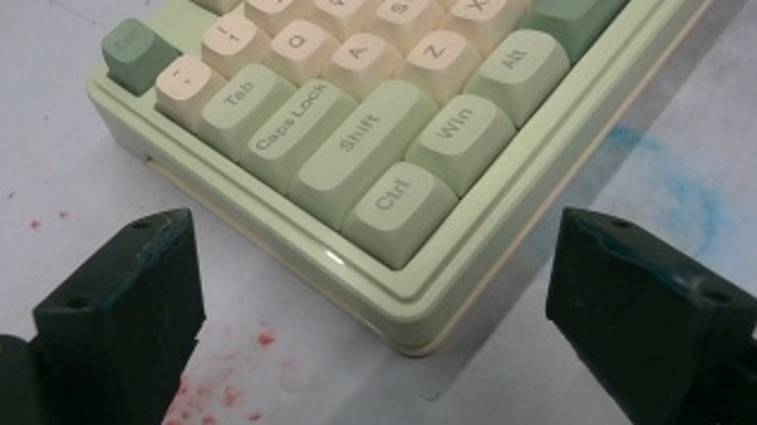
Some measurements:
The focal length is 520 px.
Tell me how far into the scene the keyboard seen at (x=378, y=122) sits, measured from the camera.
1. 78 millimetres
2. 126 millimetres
2
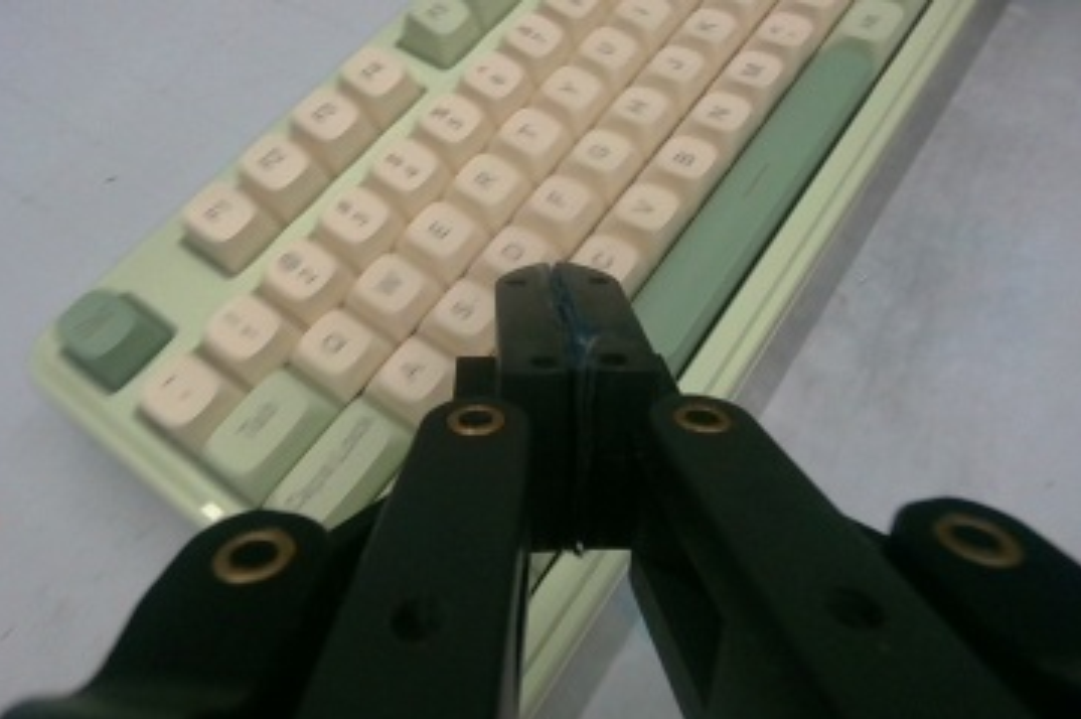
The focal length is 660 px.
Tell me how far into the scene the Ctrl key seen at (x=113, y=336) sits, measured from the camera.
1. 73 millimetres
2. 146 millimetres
2
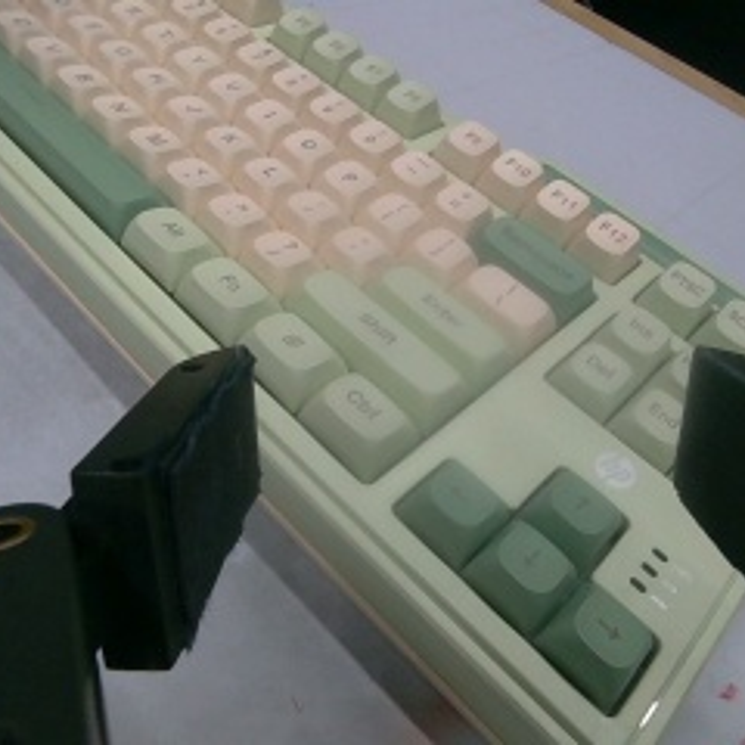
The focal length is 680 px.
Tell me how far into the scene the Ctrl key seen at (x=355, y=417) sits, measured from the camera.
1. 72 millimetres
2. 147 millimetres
2
